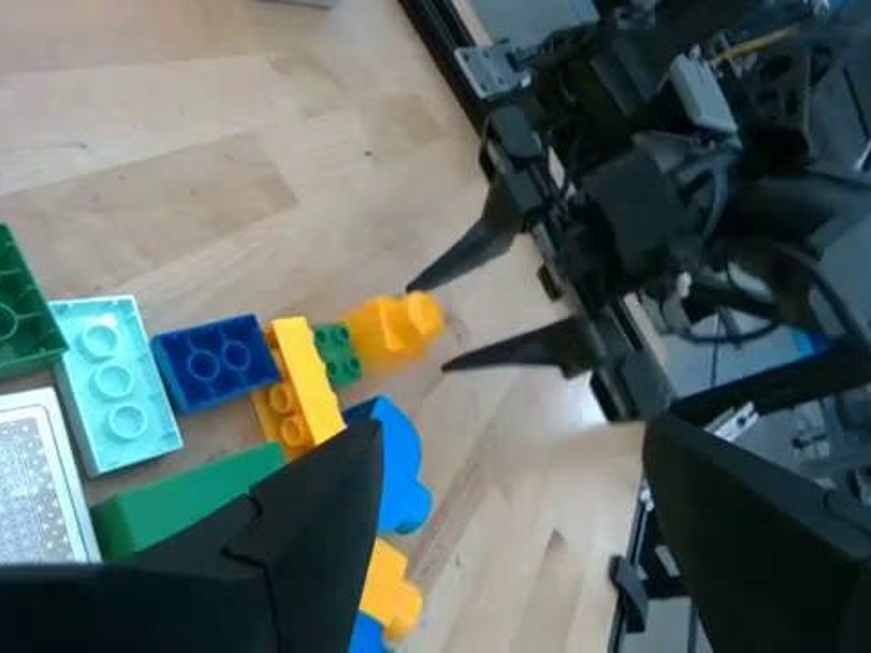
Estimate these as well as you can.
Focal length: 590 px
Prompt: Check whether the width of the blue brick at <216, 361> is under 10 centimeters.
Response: yes

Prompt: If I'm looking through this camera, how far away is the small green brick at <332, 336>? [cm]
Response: 29.2 centimeters

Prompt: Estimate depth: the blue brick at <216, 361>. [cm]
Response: 23.8 centimeters

